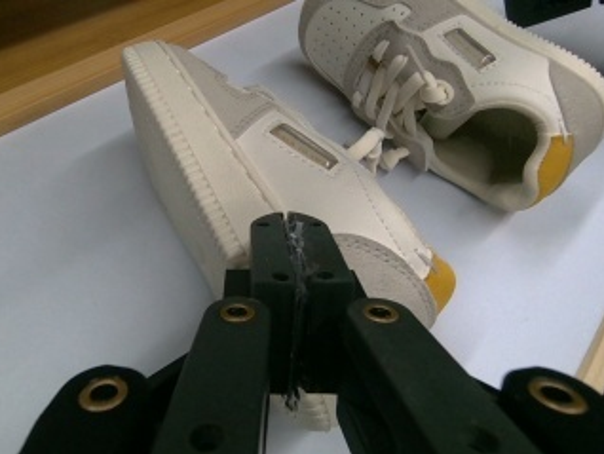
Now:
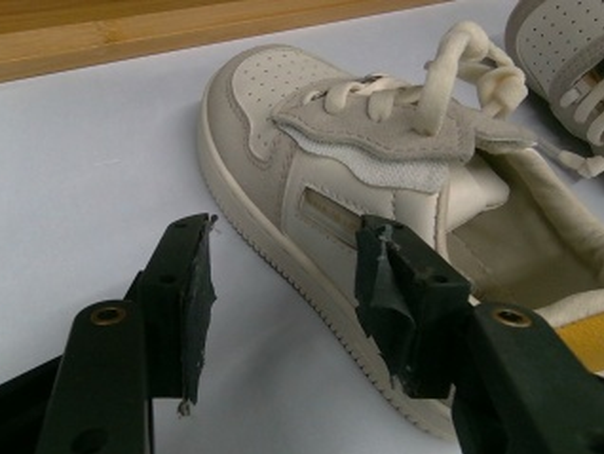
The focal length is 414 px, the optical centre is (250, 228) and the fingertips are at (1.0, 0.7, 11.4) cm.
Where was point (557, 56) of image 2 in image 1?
[338, 61]
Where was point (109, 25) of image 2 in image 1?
out of view
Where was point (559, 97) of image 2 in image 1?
[351, 98]
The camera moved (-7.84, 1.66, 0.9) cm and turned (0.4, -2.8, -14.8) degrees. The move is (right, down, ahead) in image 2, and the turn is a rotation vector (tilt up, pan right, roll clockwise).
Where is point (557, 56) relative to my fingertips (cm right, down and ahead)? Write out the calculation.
Match in image 1: (338, 61)
Lens distortion: small
Without the rotation = (338, 61) rotated by (-0.4, 2.8, 14.8) degrees = (399, 93)
Parallax in x = 399 - 557 = -158 px
Pixels from centre = 399 - 250 = 149 px
Depth = (focal length * move right - pixels from centre * move ahead) / parallax = (414 * (-7.84) - 149 * 0.9) / (-158) = (-3245.76 - 134.1) / (-158) = -3379.86 / (-158) = 21.4 cm
Right of the camera ≈ 16.0 cm
Down from the camera ≈ -9.0 cm
Offset = (right, down, depth) - fingertips = (16.0, -9.0, 21.4) - (1.0, 0.7, 11.4) = (15.0, -9.7, 10.0) cm
Would the fingertips close on that exact spot? no
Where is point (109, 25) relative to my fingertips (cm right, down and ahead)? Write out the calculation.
Match in image 1: out of view, so can't triangulate
Depth ≈ 20.1 cm
Right of the camera = (x - centre x) * depth / focal length = (109 - 250) * 20.1 / 414 = -6.8 cm
Down from the camera = (y - centre y) * depth / focal length = (25 - 228) * 20.1 / 414 = -9.9 cm
Offset = (right, down, depth) - fingertips = (-6.8, -9.9, 20.1) - (1.0, 0.7, 11.4) = (-7.8, -10.6, 8.7) cm
Would the fingertips close on that exact spot? no
